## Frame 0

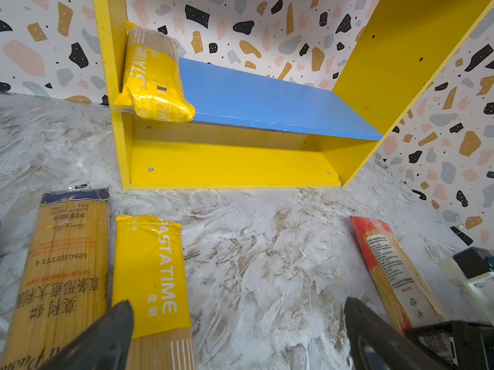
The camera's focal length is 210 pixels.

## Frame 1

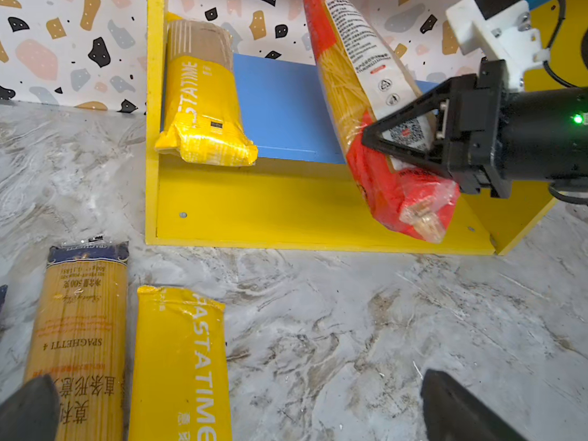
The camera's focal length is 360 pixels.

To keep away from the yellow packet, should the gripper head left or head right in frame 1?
right
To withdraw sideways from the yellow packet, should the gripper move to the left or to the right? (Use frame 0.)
right
